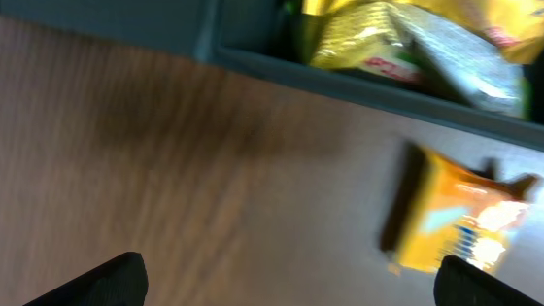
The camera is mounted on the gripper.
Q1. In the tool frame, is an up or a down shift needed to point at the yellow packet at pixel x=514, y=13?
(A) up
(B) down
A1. (A)

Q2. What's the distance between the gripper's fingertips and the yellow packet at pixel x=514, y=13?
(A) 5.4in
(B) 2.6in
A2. (A)

